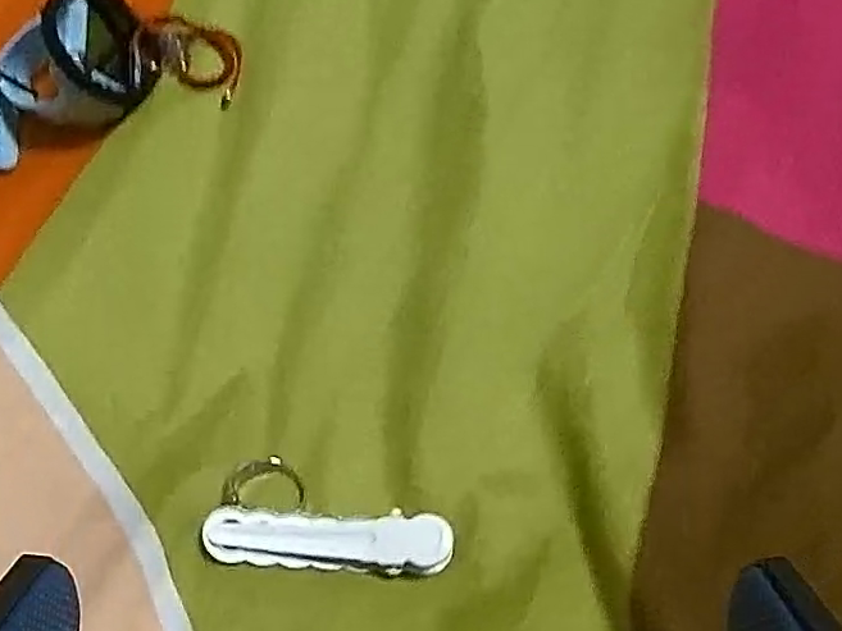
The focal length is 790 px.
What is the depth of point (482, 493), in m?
0.189
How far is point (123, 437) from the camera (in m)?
0.212
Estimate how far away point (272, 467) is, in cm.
20.1
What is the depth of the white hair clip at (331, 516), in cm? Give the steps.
Real span ≈ 5.6 cm
Edges: (217, 508), (448, 525)
Span in pixels = √((448 - 217)² + (525 - 508)²) = 232 px
Depth = focal length · real span / span in pixels = 790 · 5.6 / 232 = 19.1 cm
